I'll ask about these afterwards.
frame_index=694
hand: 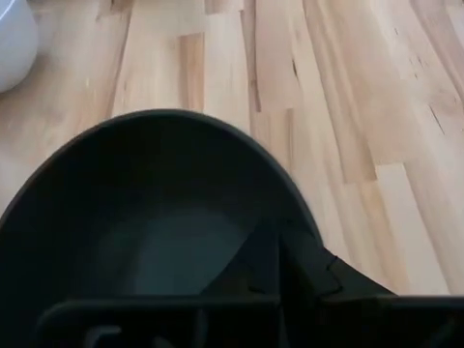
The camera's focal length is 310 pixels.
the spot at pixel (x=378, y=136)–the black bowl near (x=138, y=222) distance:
197 mm.
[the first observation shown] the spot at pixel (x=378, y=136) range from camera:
253 mm.
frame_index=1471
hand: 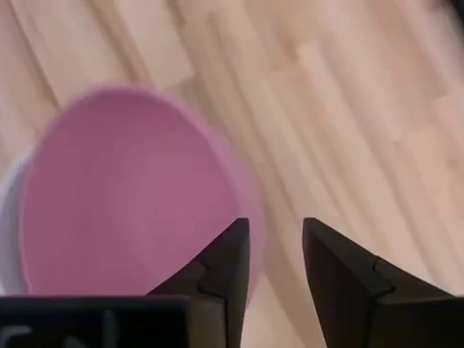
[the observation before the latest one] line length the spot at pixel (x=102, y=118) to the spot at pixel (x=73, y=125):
28 mm.
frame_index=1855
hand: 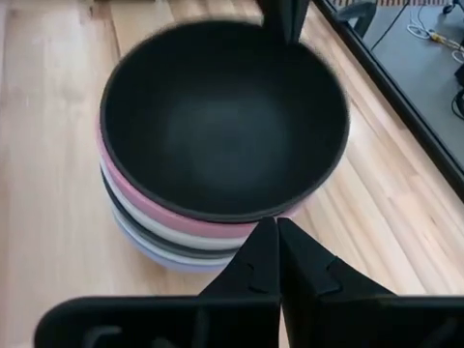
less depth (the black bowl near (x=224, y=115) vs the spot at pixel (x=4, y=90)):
The black bowl near (x=224, y=115).
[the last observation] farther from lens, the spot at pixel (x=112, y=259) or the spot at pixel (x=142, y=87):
The spot at pixel (x=112, y=259).
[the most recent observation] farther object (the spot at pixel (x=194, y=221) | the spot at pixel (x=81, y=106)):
The spot at pixel (x=81, y=106).
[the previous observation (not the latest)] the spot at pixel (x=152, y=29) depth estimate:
311 mm.
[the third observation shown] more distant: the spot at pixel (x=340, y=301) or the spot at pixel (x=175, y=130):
The spot at pixel (x=175, y=130).
